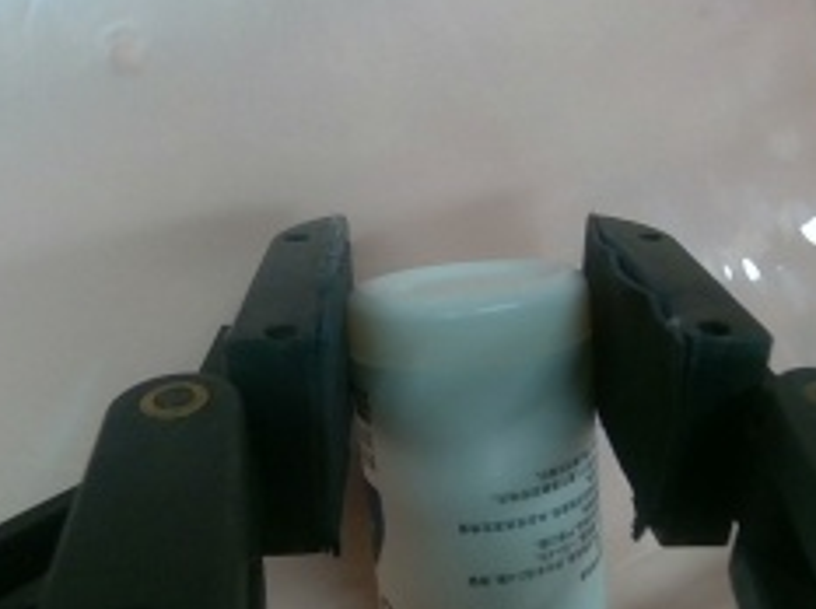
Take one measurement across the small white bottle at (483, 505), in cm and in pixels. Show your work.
Real span ≈ 2.8 cm
Opposite edges: (376, 513), (596, 498)
Span in the image = sqrt((596 - 376)^2 + (513 - 498)^2) = 221 px
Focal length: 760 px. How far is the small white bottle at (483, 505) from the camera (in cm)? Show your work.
Depth = focal length * real span / span in the image = 760 * 2.8 / 221 = 9.6 cm
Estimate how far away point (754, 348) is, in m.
0.07
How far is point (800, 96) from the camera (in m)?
0.12
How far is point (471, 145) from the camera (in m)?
0.11
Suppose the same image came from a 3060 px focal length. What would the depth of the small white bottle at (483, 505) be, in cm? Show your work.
Depth = focal length * real span / span in the image = 3060 * 2.8 / 221 = 38.8 cm
